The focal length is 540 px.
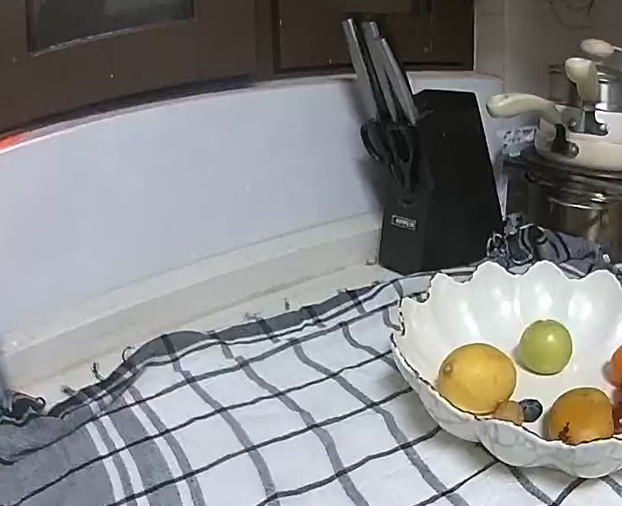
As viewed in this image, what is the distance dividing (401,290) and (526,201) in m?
0.29

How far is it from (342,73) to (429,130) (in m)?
0.20

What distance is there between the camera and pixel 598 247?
2.158ft

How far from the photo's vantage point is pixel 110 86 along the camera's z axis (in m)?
0.56

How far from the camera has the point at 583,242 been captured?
65.9cm

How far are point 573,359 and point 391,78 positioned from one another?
349 millimetres

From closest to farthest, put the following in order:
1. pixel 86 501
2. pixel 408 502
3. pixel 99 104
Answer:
pixel 408 502 < pixel 86 501 < pixel 99 104

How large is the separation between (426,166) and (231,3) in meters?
0.30

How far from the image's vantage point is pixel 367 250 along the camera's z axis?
28.95 inches

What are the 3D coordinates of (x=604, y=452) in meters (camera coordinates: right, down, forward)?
(0.169, 0.111, 0.260)

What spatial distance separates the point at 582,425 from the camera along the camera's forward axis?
12.30 inches

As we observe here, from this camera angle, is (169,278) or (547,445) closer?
(547,445)

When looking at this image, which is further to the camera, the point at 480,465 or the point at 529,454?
the point at 480,465

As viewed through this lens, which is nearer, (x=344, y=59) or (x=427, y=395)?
(x=427, y=395)

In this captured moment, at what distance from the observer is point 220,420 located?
1.425 ft

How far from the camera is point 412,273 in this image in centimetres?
66.7

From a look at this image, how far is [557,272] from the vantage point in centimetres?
50.5

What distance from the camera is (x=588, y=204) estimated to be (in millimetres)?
655

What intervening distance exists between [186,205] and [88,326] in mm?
172

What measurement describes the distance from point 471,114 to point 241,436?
1.500ft

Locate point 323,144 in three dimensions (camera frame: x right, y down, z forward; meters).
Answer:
(0.012, -0.139, 0.676)

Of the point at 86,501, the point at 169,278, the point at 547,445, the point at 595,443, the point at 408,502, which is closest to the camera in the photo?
the point at 595,443

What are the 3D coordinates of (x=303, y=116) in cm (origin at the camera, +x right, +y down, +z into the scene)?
(-1.4, -16.9, 64.9)
